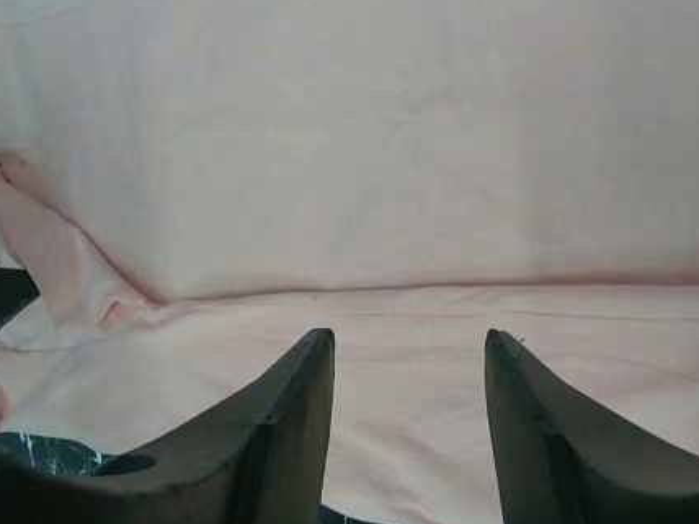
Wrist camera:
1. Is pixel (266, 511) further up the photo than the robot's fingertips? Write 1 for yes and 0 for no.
0
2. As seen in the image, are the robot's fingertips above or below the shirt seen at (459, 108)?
below
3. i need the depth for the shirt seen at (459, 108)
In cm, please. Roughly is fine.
28 cm
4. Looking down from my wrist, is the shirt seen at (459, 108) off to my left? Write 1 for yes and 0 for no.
0
